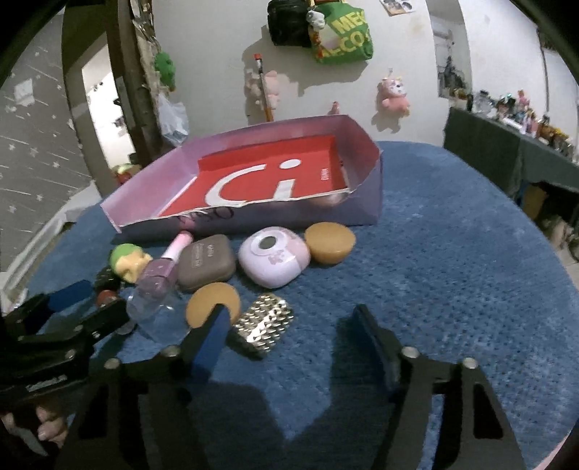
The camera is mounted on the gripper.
**Which would the camera see as farther away: the studded gold cylinder seen at (264, 325) or the lilac case seen at (273, 258)?**
the lilac case

**Measure the width of the studded gold cylinder seen at (264, 325) from the image.**
2.4 centimetres

**How much is the distance from the studded gold cylinder seen at (264, 325) to the lilac case seen at (273, 258)?**
4.8 centimetres

**Check whether the width of the lilac case seen at (273, 258) is under 10 centimetres. True or false?**
true

